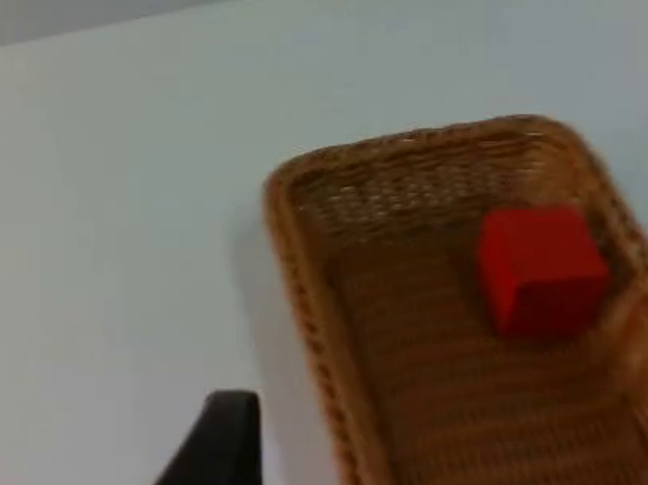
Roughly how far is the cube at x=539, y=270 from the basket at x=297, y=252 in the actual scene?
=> About 12.5 cm
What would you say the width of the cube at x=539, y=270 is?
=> About 6.9 cm
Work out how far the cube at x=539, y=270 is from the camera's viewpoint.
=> About 49.7 cm
